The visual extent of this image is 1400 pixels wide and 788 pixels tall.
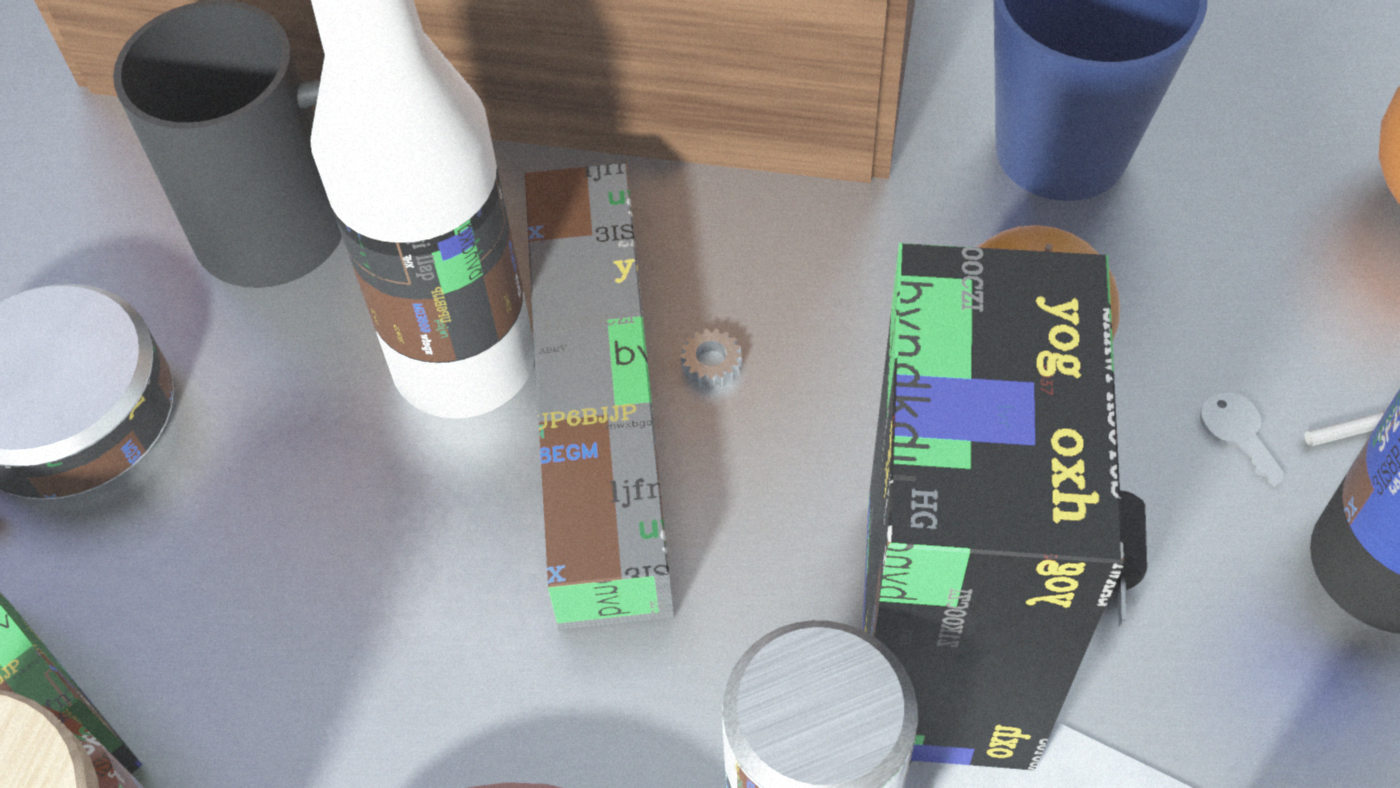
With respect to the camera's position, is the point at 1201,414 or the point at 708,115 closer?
the point at 1201,414

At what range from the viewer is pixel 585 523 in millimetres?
571

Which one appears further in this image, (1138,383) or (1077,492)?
(1138,383)

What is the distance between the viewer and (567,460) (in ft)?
1.921

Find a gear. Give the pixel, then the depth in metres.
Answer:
[711, 372], 0.641 metres

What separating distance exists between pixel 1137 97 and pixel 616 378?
0.767 ft

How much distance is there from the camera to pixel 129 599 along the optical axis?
1.979ft

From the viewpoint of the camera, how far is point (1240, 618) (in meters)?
0.585

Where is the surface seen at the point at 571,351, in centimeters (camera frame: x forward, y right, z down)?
(61.1, -4.9, -1.6)

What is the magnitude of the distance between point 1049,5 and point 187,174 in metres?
0.362

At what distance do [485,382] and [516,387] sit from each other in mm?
21

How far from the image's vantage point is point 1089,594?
1.427 ft

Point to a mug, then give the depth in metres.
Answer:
(239, 158), 0.615 metres

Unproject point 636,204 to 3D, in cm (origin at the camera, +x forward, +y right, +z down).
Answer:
(69.9, -2.8, -8.3)

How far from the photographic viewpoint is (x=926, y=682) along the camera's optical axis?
0.497 meters

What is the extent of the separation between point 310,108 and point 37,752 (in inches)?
12.00

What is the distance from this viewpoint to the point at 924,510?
1.403 ft

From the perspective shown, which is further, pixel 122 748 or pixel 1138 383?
pixel 1138 383

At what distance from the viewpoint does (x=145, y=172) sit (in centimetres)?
71.8
